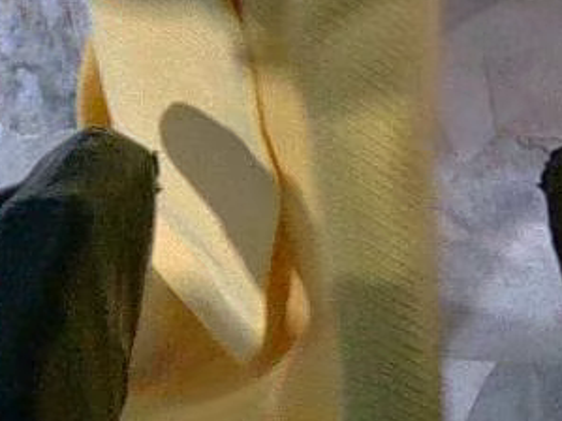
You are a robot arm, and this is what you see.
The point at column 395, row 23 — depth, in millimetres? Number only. 81
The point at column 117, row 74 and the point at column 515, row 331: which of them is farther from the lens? point at column 515, row 331
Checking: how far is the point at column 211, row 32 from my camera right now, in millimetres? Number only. 111
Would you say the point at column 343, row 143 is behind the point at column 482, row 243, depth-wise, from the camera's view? nope
